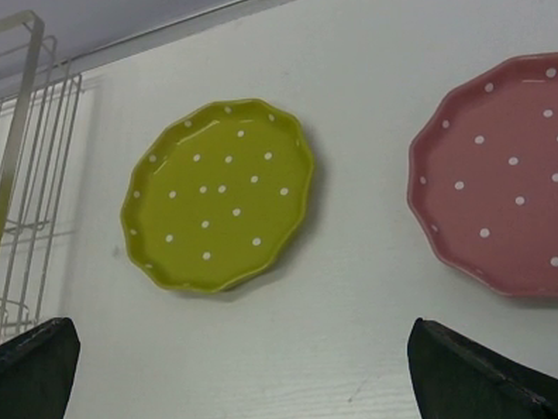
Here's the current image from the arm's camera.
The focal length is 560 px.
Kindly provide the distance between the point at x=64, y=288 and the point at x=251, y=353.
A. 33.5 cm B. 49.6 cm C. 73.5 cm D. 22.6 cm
D.

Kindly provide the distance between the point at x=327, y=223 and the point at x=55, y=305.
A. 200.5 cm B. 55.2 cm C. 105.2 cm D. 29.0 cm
D.

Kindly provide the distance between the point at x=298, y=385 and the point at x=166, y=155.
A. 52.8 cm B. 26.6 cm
B.

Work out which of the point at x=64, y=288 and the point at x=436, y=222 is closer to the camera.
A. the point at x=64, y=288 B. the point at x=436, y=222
B.

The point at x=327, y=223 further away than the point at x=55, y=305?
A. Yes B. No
B.

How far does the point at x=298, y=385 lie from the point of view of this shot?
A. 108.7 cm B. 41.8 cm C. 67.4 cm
B.

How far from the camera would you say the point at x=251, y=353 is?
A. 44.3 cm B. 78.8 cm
A.

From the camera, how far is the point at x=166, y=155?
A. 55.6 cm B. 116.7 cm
A.

